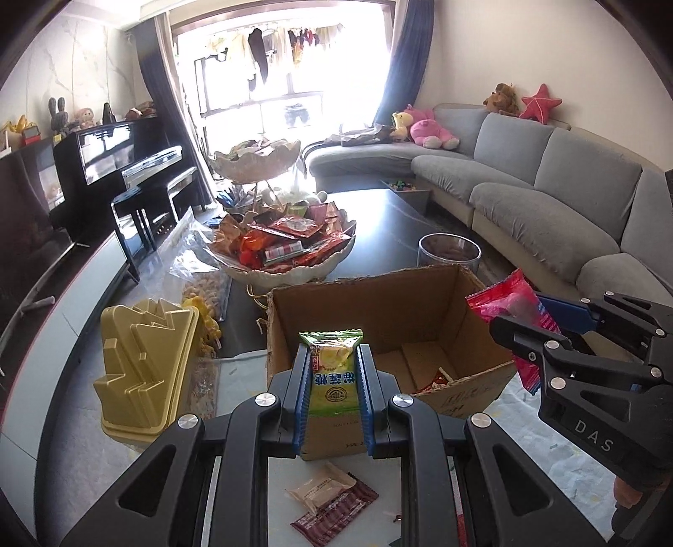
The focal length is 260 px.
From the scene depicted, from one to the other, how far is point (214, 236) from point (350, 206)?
0.510m

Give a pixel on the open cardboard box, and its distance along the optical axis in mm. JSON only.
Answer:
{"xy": [379, 320], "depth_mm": 321}

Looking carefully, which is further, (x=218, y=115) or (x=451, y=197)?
(x=218, y=115)

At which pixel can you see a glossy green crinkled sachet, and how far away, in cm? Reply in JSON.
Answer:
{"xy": [335, 370], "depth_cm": 11.1}

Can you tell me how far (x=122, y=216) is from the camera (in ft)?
4.556

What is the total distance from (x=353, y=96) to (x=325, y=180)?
2392 millimetres

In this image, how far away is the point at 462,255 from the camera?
14.62 inches

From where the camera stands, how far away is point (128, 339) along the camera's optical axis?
0.207 metres

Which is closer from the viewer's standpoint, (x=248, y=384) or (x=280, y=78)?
(x=248, y=384)

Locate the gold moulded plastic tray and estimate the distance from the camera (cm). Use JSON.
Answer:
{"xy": [147, 370], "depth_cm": 21.5}

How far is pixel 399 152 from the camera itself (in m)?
1.659

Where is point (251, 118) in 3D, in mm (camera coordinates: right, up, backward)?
(-1261, 2572, -3232)

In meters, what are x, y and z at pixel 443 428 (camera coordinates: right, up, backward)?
(0.033, -0.043, -0.065)

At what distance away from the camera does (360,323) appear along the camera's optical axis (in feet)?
1.045

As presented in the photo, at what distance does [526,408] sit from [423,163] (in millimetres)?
1632

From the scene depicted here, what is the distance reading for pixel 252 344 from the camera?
411 mm

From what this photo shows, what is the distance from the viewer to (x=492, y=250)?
130.6 cm

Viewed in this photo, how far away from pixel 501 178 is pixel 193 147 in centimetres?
249.2

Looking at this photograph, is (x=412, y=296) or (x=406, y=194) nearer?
(x=412, y=296)

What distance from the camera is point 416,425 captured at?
0.209 feet
